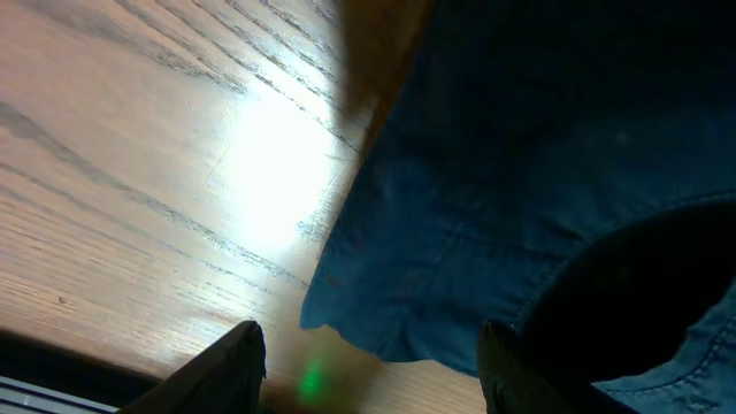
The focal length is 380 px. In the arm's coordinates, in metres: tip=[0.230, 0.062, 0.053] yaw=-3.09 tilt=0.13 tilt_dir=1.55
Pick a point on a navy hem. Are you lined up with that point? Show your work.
Navy hem: pixel (541, 230)
Spot straight below the gripper: (370, 209)
Offset right in the picture ≈ 0.068 m
Offset up in the picture ≈ -0.007 m
Picture right, in the arm's axes = (cos(yaw), sin(yaw)) = (cos(-3.09), sin(-3.09)) = (-0.999, -0.052)
Picture up, in the arm's axes = (-sin(yaw), cos(yaw)) = (0.052, -0.999)
Move = offset right · picture right + offset up · picture up = 0.068 · (-0.999, -0.052) + (-0.007) · (0.052, -0.999) = (-0.068, 0.003) m
New position = tip + move = (0.230, 0.062) + (-0.068, 0.003) = (0.162, 0.065) m
Distance to move = √((-0.068)² + 0.003²) = 0.068 m
Lined up (within 0.02 m)? 0.068 ≥ 0.02, so no
